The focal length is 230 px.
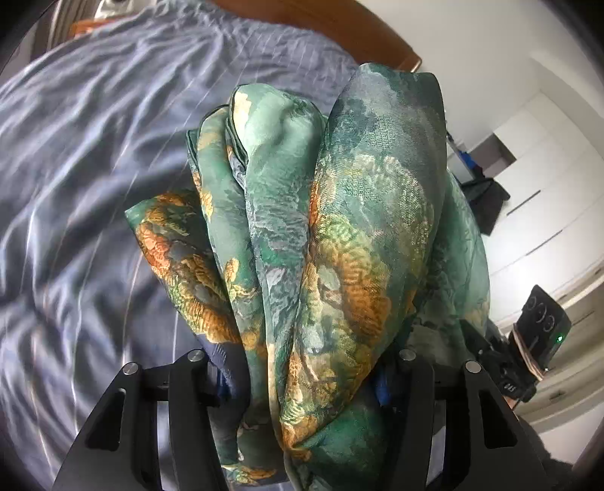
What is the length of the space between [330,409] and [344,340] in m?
0.026

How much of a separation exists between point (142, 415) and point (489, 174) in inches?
116.62

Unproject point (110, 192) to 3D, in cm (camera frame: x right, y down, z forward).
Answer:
(-17.7, -5.4, 15.8)

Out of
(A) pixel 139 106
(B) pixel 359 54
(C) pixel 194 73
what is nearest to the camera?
(A) pixel 139 106

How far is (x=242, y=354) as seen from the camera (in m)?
0.082

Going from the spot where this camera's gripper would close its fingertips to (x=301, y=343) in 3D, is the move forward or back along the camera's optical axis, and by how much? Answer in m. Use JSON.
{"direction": "back", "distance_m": 0.064}

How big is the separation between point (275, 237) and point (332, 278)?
2.7 centimetres

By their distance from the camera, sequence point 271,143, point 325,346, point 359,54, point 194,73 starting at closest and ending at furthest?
point 325,346 → point 271,143 → point 194,73 → point 359,54

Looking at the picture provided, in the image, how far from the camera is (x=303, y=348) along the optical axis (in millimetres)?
66

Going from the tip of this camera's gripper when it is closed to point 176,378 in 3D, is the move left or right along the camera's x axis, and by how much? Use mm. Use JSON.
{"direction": "left", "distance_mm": 42}

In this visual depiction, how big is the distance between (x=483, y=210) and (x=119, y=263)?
2315 mm

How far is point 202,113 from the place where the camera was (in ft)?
1.030

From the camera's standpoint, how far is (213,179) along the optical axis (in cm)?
9.8

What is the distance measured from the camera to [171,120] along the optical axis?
270 mm

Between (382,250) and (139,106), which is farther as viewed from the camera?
(139,106)

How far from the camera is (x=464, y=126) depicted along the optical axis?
5.764ft

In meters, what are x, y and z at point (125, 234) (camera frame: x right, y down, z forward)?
(-0.158, -0.015, 0.167)

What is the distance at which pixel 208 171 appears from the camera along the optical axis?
100 millimetres

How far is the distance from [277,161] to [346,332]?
0.222 feet

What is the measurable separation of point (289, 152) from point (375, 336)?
7.5 centimetres

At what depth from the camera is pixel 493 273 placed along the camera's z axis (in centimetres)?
169.1

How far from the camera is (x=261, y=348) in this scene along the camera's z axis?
3.12 inches

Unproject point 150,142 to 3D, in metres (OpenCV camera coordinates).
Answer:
(-0.187, -0.135, 0.223)

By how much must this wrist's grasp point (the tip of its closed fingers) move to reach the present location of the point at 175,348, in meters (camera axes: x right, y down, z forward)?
(-0.102, 0.045, 0.028)

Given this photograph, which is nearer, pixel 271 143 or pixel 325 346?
pixel 325 346

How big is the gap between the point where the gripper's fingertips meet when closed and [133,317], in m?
0.138

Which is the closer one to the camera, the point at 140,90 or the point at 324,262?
the point at 324,262
